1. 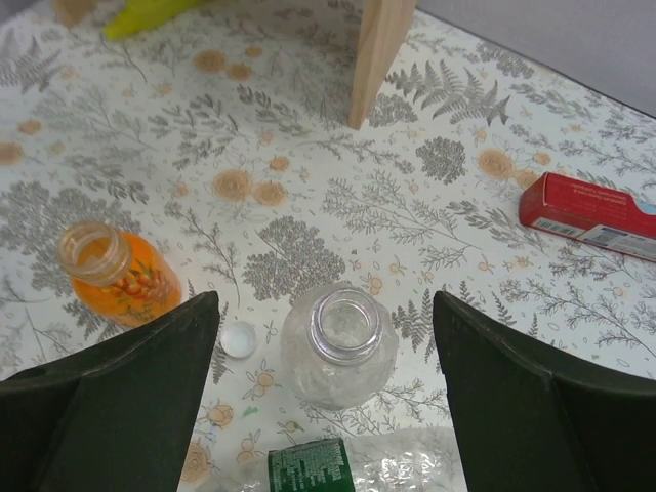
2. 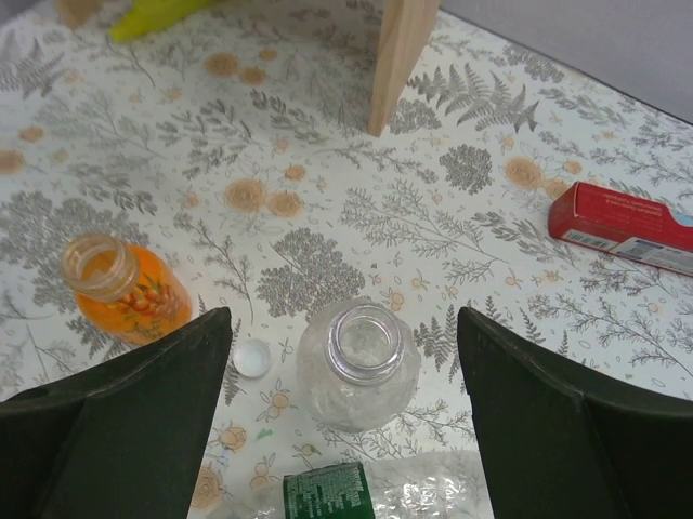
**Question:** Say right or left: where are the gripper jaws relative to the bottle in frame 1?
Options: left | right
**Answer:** right

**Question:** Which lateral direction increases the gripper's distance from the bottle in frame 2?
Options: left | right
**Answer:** right

